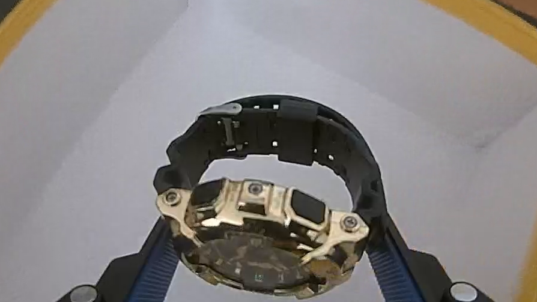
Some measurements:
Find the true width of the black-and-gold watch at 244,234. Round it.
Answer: about 7 centimeters
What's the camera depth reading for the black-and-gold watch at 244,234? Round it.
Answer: about 9 centimeters
